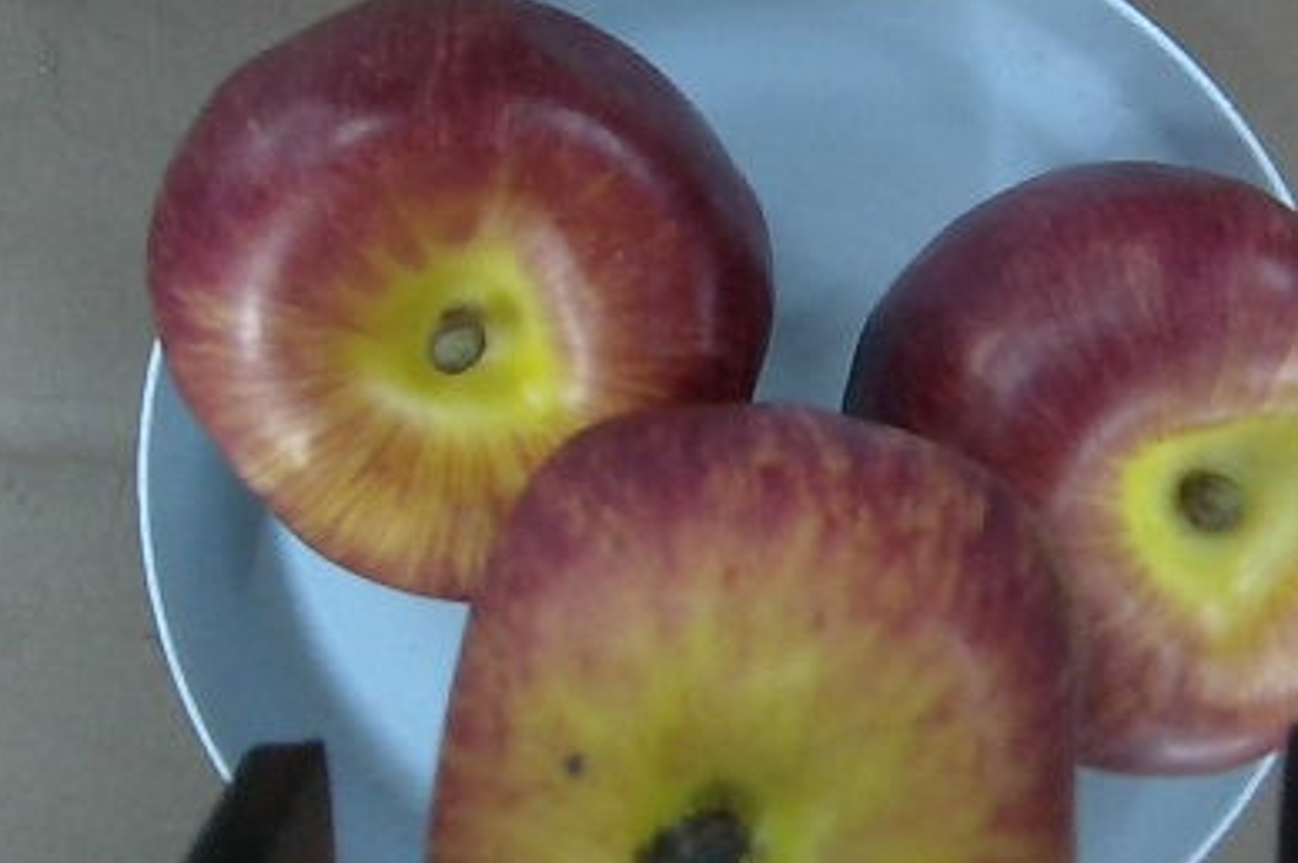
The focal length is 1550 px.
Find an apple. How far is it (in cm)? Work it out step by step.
Position in the image: (754, 747)
Endpoints: (449, 709), (1072, 709)
Span in pixels = 1072 - 449 = 623 px
Physical span ~ 5.5 cm
Depth = focal length * physical span / span in pixels = 1550 * 5.5 / 623 = 13.7 cm
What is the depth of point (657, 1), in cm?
22.8
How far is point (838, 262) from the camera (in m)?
0.24
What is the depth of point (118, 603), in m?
0.25
